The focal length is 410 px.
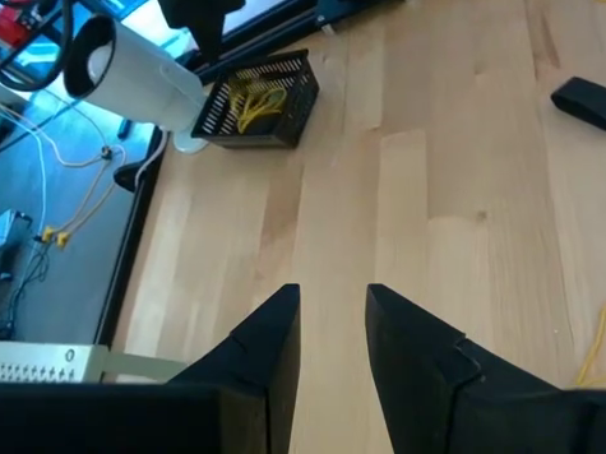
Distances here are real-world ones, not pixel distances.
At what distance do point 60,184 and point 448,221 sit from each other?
3.456 m

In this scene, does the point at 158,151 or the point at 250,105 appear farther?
the point at 158,151

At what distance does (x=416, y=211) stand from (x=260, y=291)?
179 millimetres

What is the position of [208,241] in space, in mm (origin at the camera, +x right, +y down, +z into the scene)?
(-119, 19, 516)

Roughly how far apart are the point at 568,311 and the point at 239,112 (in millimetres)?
440

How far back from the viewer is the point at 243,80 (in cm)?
56.1

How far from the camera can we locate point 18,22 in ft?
6.874

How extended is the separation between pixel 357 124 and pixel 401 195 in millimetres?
110

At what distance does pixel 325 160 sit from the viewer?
456 mm

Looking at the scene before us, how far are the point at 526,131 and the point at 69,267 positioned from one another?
275.8 centimetres

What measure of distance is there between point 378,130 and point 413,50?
101mm

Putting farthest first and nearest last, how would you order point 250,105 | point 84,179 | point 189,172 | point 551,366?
point 84,179, point 189,172, point 250,105, point 551,366

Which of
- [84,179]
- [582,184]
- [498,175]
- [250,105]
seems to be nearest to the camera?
[582,184]

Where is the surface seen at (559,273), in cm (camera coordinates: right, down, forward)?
(17.6, 3.2, 28.5)

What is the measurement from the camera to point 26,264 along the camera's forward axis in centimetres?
291.4

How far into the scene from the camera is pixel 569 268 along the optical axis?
0.929 feet

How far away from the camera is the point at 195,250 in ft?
1.714

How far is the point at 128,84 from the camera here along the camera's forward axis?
1.612 ft

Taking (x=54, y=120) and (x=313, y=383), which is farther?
(x=54, y=120)

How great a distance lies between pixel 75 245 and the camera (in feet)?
8.501

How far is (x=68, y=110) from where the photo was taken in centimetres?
375.2

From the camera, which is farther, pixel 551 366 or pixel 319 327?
pixel 319 327

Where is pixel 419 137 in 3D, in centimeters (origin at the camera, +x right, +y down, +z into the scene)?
(11.1, -8.6, 39.8)
